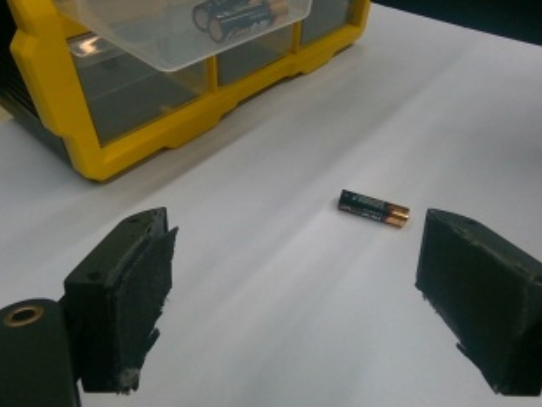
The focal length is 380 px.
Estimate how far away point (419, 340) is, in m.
0.212
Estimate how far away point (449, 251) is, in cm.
8.9
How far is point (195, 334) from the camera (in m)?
0.209
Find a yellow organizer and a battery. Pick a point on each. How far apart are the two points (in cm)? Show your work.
Yellow organizer: at (122, 108), depth ≈ 27.4 cm
Battery: at (383, 213), depth ≈ 26.8 cm
Offset across the image ≈ 20.3 cm
Depth offset = 27.4 − 26.8 = 0.6 cm
Total distance = √(offset across the image² + depth offset²) = √(20.3² + 0.6²) = 20.3 cm
